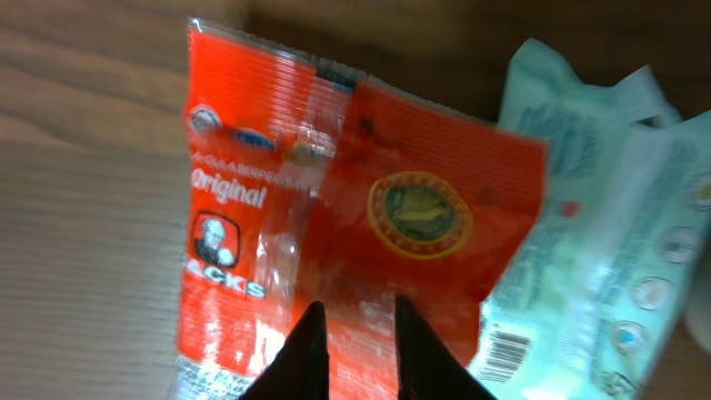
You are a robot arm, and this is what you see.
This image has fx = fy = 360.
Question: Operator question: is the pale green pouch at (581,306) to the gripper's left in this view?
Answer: nope

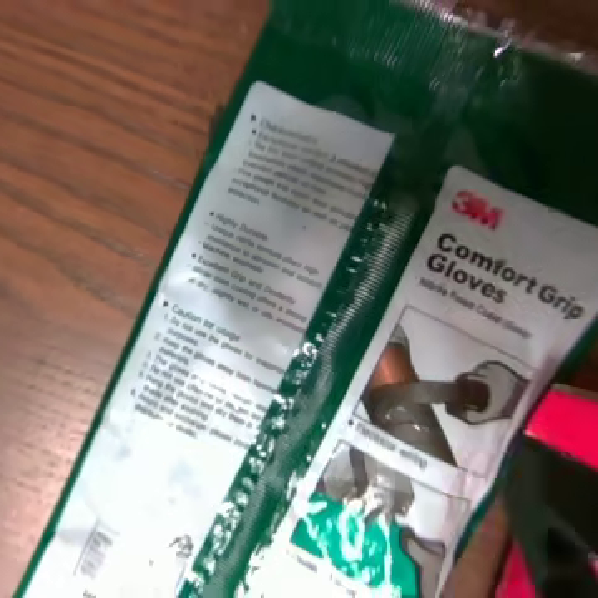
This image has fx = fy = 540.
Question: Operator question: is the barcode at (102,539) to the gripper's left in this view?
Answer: yep

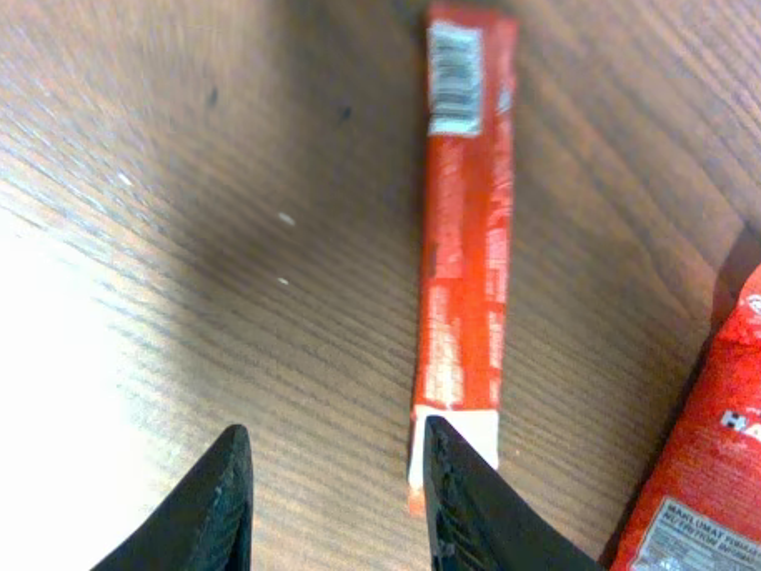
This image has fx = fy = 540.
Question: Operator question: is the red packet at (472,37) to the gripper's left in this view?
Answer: nope

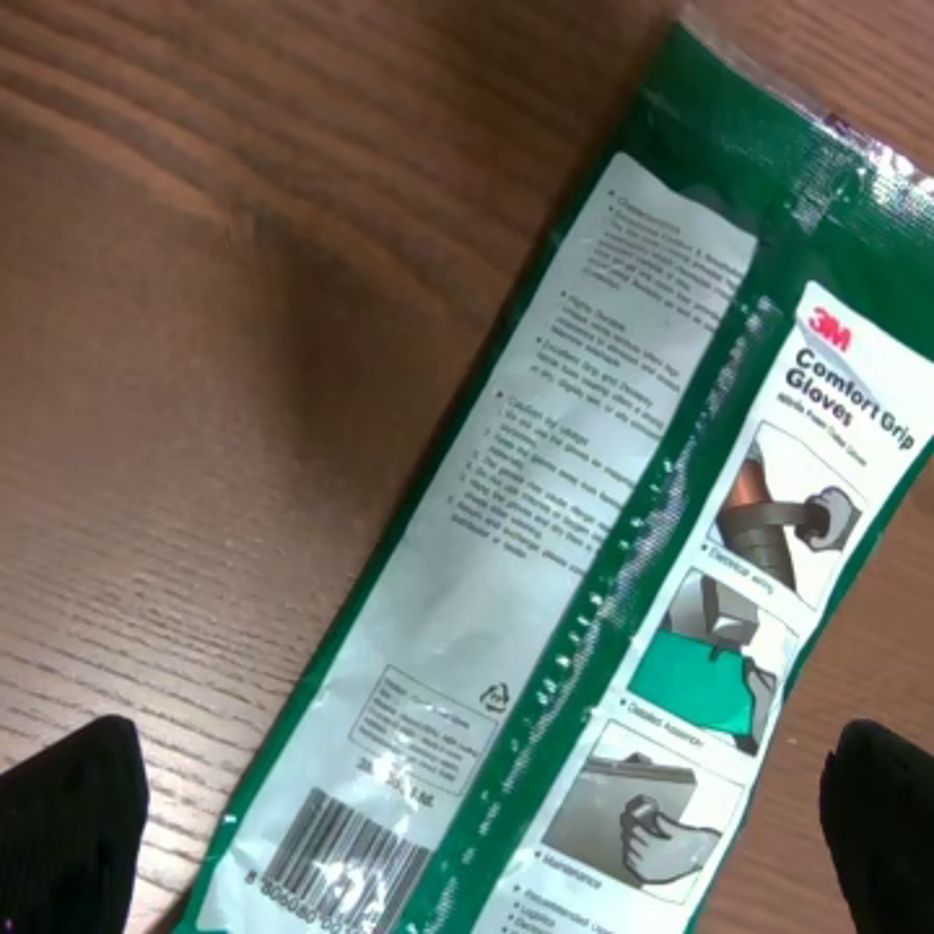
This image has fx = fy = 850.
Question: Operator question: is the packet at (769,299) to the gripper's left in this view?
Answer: nope

